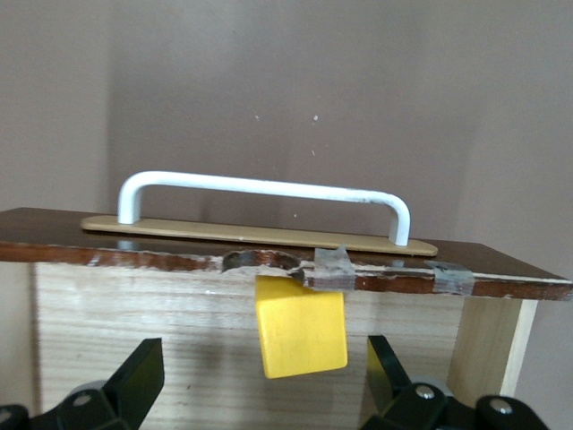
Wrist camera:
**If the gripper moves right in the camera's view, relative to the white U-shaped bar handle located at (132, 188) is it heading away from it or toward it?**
away from it

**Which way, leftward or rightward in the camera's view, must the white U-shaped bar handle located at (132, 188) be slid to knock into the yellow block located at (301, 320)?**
rightward

